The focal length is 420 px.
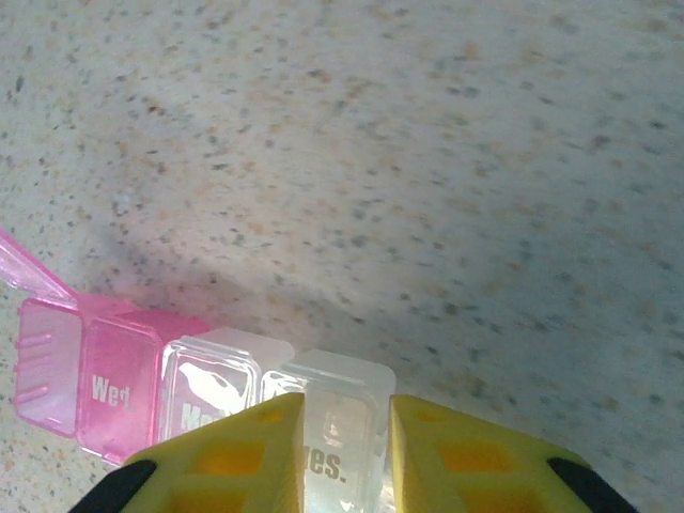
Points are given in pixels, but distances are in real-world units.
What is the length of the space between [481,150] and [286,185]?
0.052 m

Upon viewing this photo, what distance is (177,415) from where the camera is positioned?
10.1cm

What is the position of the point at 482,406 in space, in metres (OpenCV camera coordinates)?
(0.034, 0.036, 0.103)

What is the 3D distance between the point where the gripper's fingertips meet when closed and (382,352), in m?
0.022

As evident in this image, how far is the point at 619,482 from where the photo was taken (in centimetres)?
9.4

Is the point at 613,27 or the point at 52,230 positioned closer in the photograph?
the point at 613,27

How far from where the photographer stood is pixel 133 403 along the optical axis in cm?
10.5

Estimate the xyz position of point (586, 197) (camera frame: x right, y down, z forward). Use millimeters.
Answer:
(54, -14, 93)

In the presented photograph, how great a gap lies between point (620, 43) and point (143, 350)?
0.428 feet

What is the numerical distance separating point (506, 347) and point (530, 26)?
0.075 meters

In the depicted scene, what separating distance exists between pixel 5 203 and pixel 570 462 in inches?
7.65

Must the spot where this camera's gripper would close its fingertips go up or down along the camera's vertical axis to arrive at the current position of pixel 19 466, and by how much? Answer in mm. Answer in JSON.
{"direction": "down", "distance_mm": 46}

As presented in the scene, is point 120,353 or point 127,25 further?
point 127,25

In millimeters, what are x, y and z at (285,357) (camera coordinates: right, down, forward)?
(-15, 25, 106)

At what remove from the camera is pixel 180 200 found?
0.130 meters

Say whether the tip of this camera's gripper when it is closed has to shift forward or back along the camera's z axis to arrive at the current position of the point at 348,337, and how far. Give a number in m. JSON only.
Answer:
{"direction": "forward", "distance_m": 0.021}

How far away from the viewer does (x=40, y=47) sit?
0.146m

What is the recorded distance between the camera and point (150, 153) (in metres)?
0.133

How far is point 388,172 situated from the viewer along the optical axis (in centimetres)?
10.7

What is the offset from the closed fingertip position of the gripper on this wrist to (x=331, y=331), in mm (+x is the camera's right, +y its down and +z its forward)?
(-5, -15, 22)

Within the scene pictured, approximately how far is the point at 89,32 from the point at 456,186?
13.2 cm

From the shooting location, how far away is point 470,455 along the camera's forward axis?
0.071 metres

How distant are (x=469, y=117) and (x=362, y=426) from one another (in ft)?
0.246

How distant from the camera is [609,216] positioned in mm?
92

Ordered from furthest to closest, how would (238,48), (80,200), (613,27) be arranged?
(80,200)
(238,48)
(613,27)

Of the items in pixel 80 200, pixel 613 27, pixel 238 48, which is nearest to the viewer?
pixel 613 27
